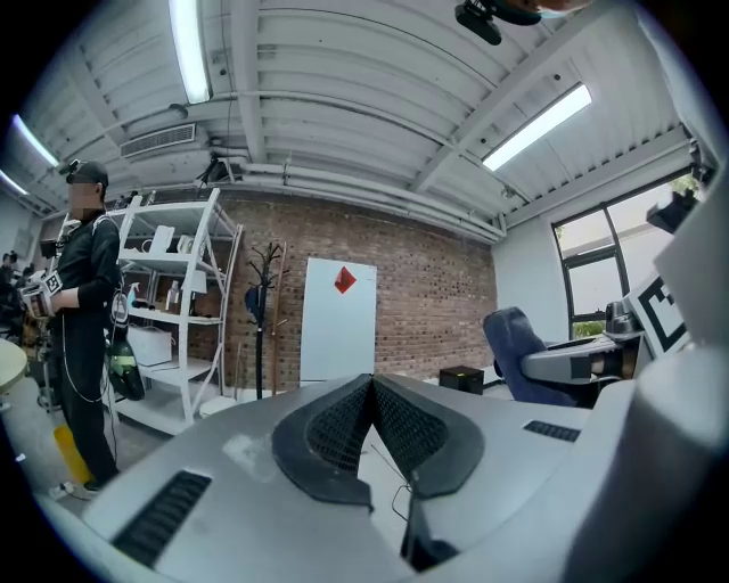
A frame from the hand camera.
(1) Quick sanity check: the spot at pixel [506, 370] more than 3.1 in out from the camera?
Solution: yes
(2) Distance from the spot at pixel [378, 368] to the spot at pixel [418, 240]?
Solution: about 1713 mm
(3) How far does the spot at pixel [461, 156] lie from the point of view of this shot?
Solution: about 1535 mm
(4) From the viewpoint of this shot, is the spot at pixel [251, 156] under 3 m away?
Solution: yes
